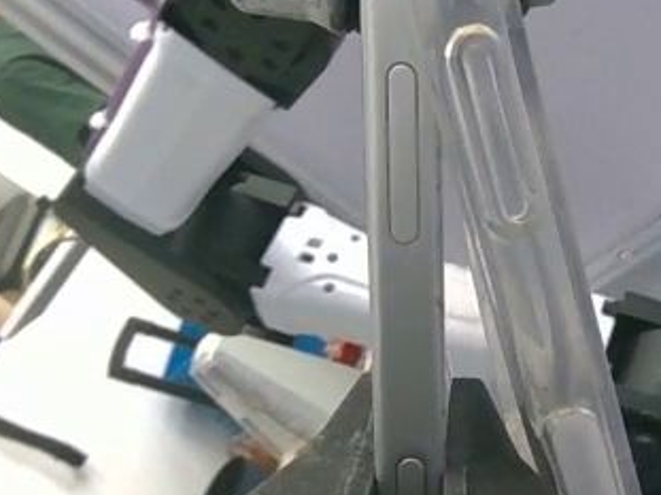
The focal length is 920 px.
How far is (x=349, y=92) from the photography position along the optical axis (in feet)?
2.404

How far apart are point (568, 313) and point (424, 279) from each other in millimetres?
31

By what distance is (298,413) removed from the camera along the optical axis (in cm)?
86.7

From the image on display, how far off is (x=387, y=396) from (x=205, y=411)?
2.982 m

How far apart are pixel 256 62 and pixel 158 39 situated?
0.051 meters

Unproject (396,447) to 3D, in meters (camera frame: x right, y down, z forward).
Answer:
(0.007, 0.022, 0.101)

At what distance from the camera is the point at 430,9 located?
92 millimetres

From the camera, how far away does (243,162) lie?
0.540 meters

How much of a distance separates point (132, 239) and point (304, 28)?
0.218 meters

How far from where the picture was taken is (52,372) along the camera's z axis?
9.335 ft

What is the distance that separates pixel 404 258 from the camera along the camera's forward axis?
0.095 m

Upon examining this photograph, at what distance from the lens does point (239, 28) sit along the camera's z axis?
1.087 feet

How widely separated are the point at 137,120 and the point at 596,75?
39.4cm

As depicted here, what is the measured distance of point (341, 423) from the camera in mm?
120

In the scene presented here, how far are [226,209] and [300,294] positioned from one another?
0.066 meters

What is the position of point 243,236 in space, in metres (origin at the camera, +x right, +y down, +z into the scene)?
(-0.046, -0.005, 0.524)

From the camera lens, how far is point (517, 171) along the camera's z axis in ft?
0.351

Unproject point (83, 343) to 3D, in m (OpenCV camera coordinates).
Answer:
(-0.740, 0.296, 2.946)
